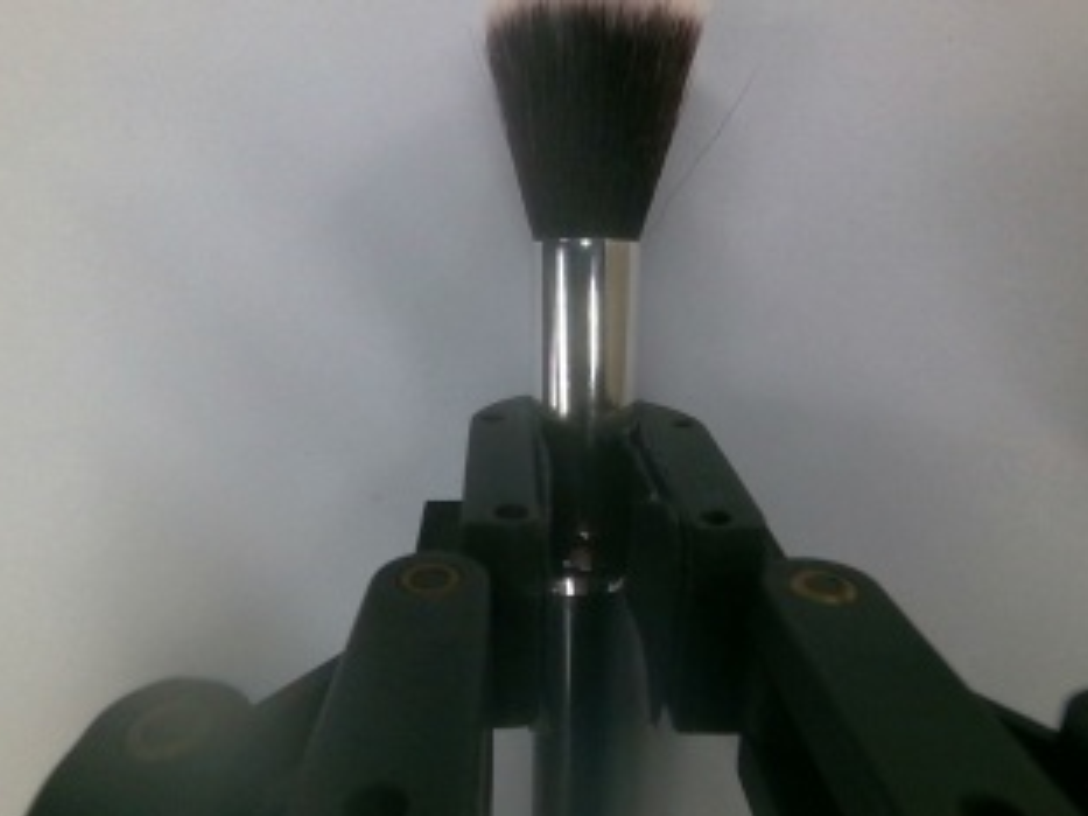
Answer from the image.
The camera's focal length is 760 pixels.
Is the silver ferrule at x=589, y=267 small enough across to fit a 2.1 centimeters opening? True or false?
true
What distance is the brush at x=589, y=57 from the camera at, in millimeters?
74 millimeters
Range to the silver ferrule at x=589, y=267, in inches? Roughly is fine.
3 inches
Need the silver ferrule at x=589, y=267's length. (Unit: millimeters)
20 millimeters
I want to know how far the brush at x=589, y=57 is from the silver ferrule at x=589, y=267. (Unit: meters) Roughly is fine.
0.02 meters
